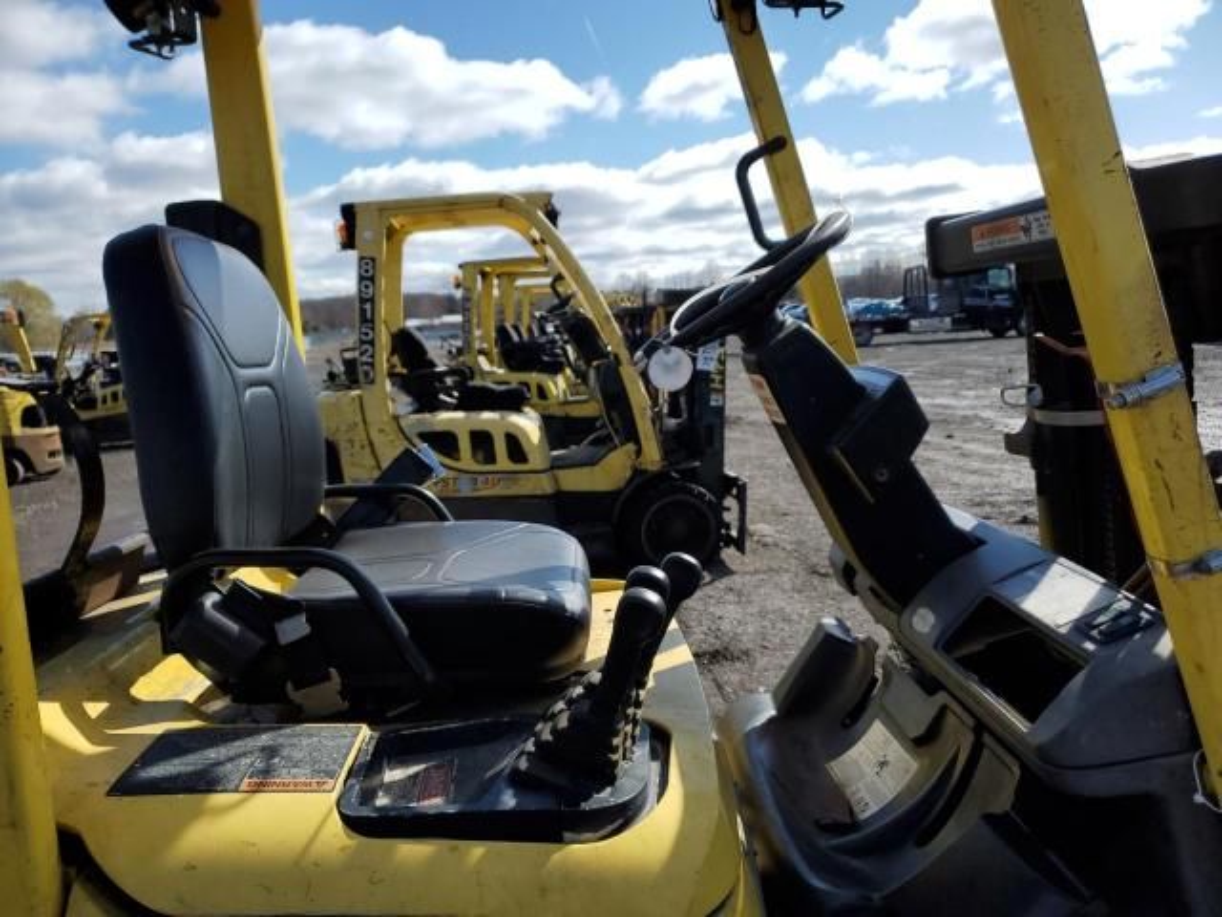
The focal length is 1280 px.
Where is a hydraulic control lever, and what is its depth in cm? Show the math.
Position in the image: (610, 690)
Edges: (554, 788), (684, 554)
Size in pixels = sqrt((684 - 554)**2 + (788 - 554)**2) = 268 px
Physical size ~ 28.1 cm
Depth = focal length * physical size / size in pixels = 1280 * 28.1 / 268 = 134.2 cm
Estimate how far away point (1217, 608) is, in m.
1.197
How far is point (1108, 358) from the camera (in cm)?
119.3
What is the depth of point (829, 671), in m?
1.765
